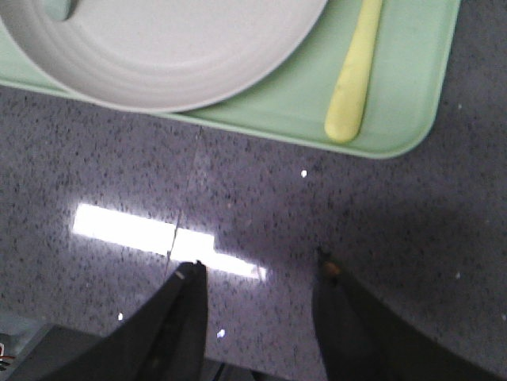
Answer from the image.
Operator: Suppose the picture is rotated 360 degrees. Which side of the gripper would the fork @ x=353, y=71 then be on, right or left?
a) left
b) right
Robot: b) right
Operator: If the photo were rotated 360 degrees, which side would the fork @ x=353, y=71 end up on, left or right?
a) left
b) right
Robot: b) right
